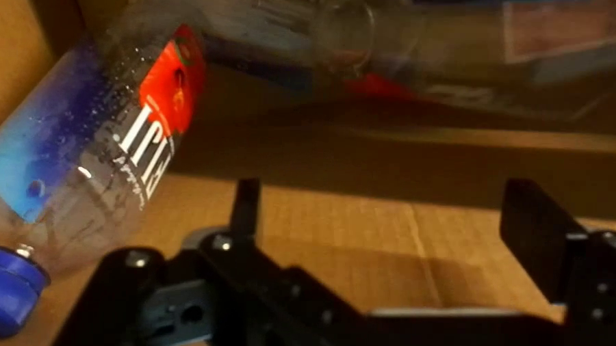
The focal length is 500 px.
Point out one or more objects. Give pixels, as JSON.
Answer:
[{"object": "blurred clear bottle", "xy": [481, 44]}]

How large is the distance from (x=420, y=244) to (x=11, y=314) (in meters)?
0.153

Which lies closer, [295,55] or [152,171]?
[152,171]

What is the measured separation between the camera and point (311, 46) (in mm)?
302

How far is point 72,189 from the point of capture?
0.641 feet

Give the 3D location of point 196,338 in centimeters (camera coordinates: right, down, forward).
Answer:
(-2.6, 3.9, 11.8)

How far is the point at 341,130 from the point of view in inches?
12.83

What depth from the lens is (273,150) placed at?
313 mm

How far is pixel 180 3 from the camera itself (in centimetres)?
28.7

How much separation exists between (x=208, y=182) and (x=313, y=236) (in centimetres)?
9.0

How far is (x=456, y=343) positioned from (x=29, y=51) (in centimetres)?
28.9

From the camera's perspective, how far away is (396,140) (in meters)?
0.296

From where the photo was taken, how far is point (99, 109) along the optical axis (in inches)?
8.39

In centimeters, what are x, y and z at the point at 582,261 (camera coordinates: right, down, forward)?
(6.0, 1.9, 11.3)

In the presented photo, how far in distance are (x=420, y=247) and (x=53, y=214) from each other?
0.472 feet

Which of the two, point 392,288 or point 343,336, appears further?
point 392,288

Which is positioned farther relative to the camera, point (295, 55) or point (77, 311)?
point (295, 55)

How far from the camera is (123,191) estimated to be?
20.5cm
